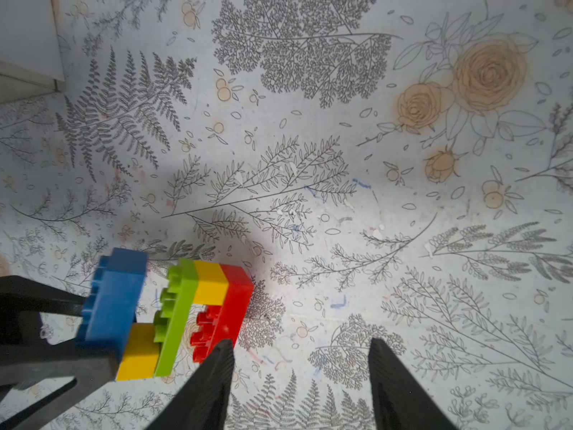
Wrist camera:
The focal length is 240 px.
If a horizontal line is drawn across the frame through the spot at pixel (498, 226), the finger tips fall below it.
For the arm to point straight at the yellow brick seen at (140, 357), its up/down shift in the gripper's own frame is 5.0 centimetres down.
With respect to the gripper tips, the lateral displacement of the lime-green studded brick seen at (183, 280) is 7.1 centimetres to the left.
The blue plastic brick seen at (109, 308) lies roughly 11.2 centimetres from the fingertips.
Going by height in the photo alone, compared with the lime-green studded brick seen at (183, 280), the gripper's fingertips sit lower.
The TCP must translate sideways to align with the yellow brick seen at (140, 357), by 9.8 centimetres to the left.
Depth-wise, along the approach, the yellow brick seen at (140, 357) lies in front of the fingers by 3.1 centimetres.
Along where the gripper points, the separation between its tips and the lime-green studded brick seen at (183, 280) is 5.0 centimetres.
